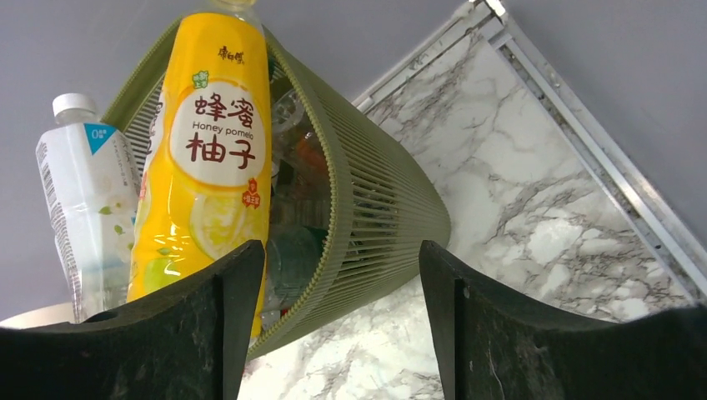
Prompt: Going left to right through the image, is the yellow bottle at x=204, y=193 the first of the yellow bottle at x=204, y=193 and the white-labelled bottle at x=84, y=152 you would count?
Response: no

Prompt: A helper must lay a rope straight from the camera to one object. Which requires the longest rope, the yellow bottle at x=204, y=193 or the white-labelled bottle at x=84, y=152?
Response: the white-labelled bottle

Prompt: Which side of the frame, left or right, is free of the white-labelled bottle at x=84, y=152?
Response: right

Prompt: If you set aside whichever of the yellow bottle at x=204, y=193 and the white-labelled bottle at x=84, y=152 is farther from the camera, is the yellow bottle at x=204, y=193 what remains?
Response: yes

